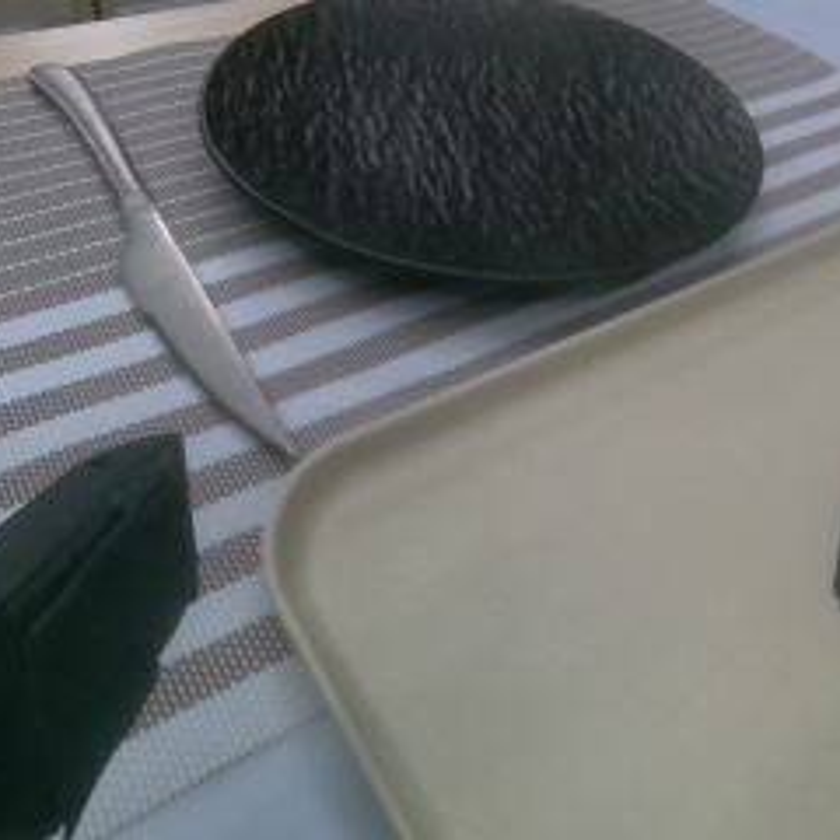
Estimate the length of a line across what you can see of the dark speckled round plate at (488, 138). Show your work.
Real size ≈ 20.2 cm
Opposite edges: (208, 141), (757, 141)
Size in pixels = 757 − 208 = 549 px
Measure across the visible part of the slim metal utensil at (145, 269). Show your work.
Real size ≈ 2.1 cm
Opposite edges: (123, 283), (181, 249)
Size in pixels = √((181 − 123)² + (283 − 249)²) = 67 px
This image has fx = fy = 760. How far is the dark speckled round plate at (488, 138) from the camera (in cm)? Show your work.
Distance = focal length × real size / size in pixels = 760 × 20.2 / 549 = 28.0 cm
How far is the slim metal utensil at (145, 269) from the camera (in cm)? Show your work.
Distance = focal length × real size / size in pixels = 760 × 2.1 / 67 = 23.8 cm
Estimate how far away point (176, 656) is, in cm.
16.6
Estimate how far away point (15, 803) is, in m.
0.063
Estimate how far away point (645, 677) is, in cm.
17.1
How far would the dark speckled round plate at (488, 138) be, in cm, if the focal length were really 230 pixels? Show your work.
Distance = focal length × real size / size in pixels = 230 × 20.2 / 549 = 8.5 cm
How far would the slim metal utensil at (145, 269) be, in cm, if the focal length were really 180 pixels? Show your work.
Distance = focal length × real size / size in pixels = 180 × 2.1 / 67 = 5.6 cm
